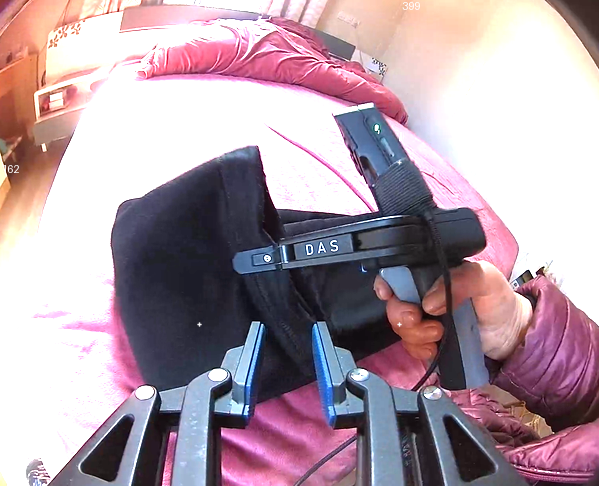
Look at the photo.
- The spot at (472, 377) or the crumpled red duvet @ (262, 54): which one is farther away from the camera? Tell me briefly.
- That's the crumpled red duvet @ (262, 54).
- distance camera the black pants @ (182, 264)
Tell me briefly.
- Depth: 18.9 cm.
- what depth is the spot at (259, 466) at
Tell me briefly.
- It's 14.6 cm away.
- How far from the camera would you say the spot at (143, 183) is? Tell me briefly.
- Around 31.6 cm.
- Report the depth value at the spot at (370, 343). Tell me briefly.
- Around 25.5 cm.
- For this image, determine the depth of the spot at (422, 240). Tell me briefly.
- About 11.4 cm.
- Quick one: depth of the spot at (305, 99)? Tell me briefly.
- About 88.5 cm.
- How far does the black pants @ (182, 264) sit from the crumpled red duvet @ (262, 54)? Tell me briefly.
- Best guess: 110.2 cm.
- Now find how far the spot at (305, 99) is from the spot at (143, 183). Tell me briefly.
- It's about 80.5 cm.
